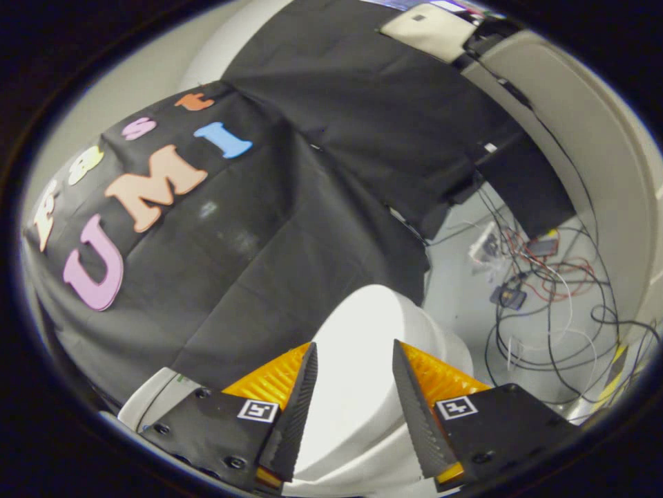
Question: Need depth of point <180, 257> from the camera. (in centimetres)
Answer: 59.0 centimetres.

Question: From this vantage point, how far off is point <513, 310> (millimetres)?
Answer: 431 millimetres.

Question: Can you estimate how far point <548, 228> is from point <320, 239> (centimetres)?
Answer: 77.7 centimetres.

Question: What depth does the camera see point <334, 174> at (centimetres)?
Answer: 99.9 centimetres.

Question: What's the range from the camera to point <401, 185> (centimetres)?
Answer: 104.6 centimetres.

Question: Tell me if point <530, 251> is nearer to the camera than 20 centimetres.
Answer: No.

